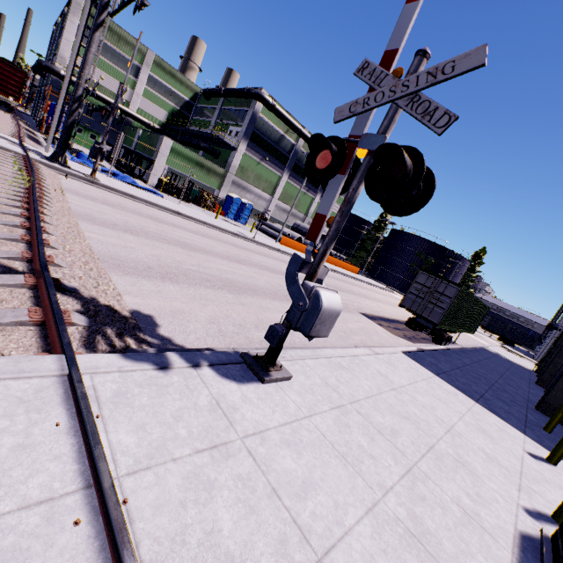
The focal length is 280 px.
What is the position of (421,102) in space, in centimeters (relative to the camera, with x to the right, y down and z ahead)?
(179, -228, 359)

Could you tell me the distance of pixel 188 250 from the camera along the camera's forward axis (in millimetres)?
11289

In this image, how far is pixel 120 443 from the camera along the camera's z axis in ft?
8.13

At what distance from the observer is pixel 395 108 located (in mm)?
3885

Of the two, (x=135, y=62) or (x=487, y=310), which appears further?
(x=135, y=62)

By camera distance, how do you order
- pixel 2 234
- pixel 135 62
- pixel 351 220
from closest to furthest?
pixel 2 234, pixel 135 62, pixel 351 220

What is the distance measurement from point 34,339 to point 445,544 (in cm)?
519

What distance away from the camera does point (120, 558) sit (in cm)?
170

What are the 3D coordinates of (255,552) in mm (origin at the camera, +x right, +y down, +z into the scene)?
(-199, 2080, 2164)

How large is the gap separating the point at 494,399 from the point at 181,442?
37.3 ft

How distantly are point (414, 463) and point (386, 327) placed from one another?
1142 cm

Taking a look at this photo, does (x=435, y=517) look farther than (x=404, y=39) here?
No

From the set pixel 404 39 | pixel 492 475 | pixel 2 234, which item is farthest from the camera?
pixel 2 234

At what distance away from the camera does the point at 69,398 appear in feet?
8.73

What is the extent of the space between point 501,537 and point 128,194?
1931 centimetres

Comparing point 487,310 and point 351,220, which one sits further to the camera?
point 351,220

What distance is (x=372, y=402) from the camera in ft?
17.8

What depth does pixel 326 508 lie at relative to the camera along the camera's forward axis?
110 inches

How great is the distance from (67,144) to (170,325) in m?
15.7

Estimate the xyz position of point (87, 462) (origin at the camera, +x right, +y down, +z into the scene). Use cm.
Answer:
(-153, 142, 222)

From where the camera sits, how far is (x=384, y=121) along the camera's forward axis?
3.94 m

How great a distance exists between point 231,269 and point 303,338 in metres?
5.00

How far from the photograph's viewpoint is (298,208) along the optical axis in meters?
44.1
